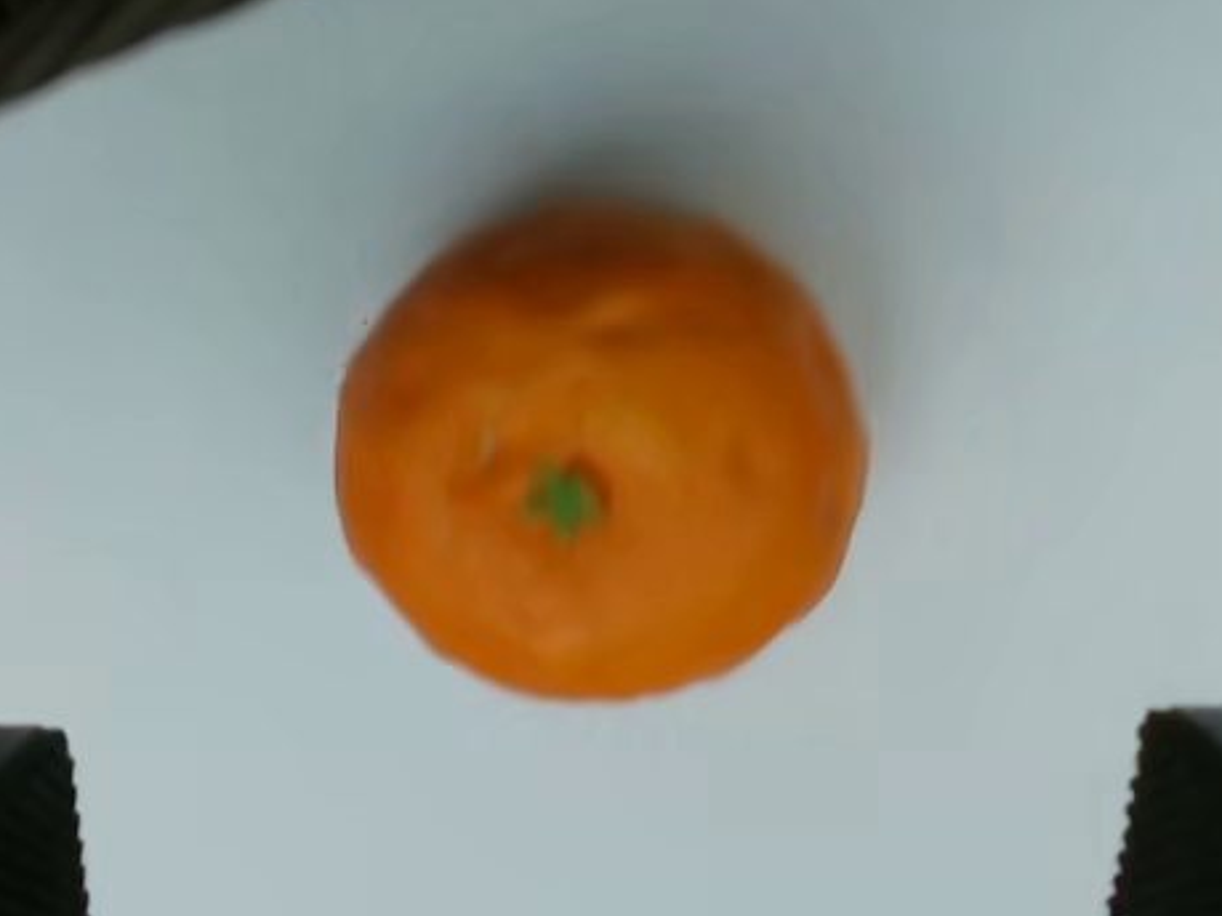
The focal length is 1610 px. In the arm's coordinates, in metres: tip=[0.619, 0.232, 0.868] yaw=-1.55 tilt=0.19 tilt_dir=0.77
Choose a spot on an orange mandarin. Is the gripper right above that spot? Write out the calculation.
Orange mandarin: pixel (597, 448)
Where the gripper would land: (657, 452)
Error right in the picture ≈ -0.008 m
Error up in the picture ≈ 0.000 m
Picture right, in the arm's axes = (cos(yaw), sin(yaw)) = (cos(-1.55), sin(-1.55)) = (0.021, -1.000)
Picture up, in the arm's axes = (-sin(yaw), cos(yaw)) = (1.000, 0.021)
Move = error right * picture right + error up * picture up = -0.008 * (0.021, -1.000) + 0.000 * (1.000, 0.021) = (0.000, 0.008) m
Goal = tip + move = (0.619, 0.232) + (0.000, 0.008) = (0.619, 0.240) m
Distance to move = sqrt(0.000^2 + 0.008^2) = 0.008 m
Lined up (within 0.02 m)? 0.008 < 0.02, so yes
